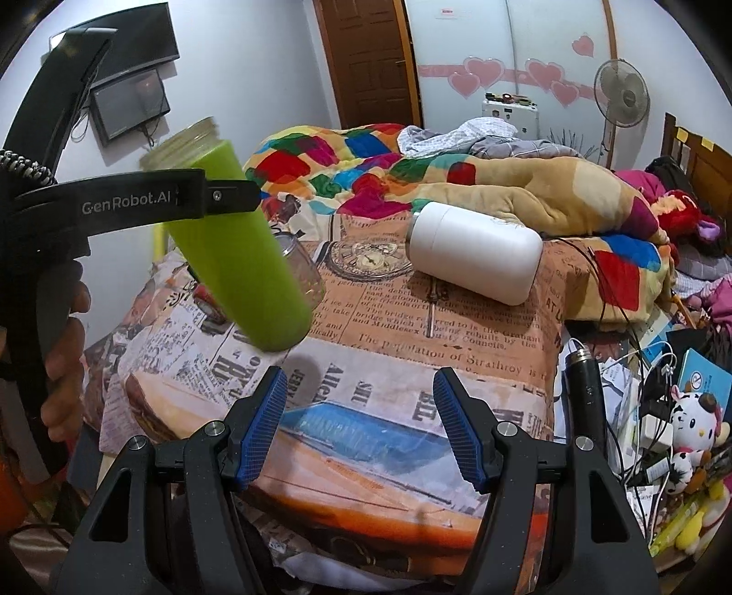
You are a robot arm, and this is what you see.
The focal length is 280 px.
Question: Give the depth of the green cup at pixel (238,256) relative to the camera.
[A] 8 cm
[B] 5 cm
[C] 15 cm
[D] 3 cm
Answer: C

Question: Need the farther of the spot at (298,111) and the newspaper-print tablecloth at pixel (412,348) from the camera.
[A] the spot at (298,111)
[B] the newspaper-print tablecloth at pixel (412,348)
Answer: A

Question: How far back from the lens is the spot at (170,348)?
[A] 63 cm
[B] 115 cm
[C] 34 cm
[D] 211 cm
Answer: C

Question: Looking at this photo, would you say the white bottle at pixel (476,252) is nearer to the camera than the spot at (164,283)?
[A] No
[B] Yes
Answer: B

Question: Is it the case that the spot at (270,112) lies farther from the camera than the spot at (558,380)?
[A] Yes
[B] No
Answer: A

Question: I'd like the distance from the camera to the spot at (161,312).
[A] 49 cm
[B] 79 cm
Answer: A

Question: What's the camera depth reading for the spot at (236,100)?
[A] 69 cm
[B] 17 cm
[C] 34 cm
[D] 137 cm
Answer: D

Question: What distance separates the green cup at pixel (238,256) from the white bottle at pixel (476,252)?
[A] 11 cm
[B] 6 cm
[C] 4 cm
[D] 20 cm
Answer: D

